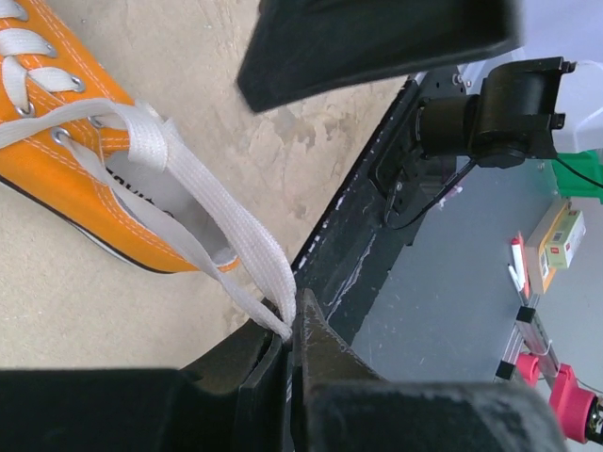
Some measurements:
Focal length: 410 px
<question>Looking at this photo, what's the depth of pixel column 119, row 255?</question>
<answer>roughly 23.6 centimeters</answer>
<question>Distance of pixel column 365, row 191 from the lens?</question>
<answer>roughly 40.2 centimeters</answer>
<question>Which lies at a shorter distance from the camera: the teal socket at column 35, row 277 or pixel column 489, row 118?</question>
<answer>no teal socket in this image</answer>
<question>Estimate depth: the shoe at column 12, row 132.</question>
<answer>roughly 17.3 centimeters</answer>
